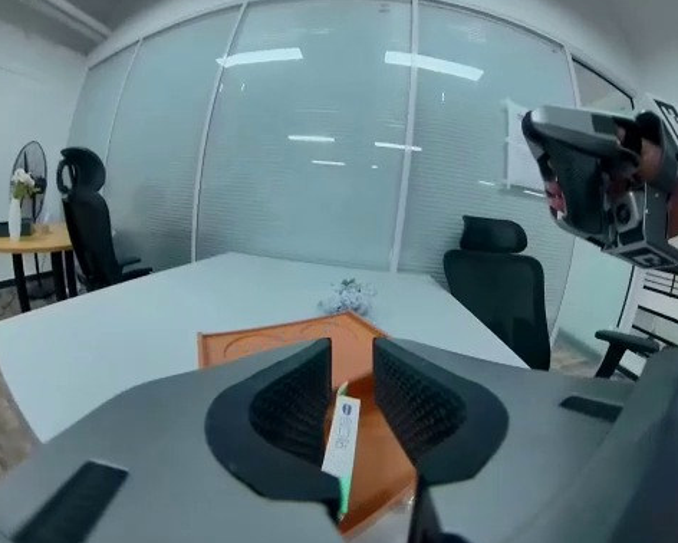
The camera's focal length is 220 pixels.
Guess how far the surface at 425,282 is from the lens. Report lengths in m.
=> 0.963 m
Looking at this photo, what's the depth of the surface at 493,151 in m?
=> 0.905 m
distance from the surface at 425,282 to the surface at 213,219 in m?
=> 1.236 m
depth check: the container at 253,346 beyond the surface at 471,82?
=> No
the camera and the surface at 537,267 more than 1.5 m apart?
=> No
How distant is the container at 253,346 from the surface at 537,267 in m?
=> 1.147 m
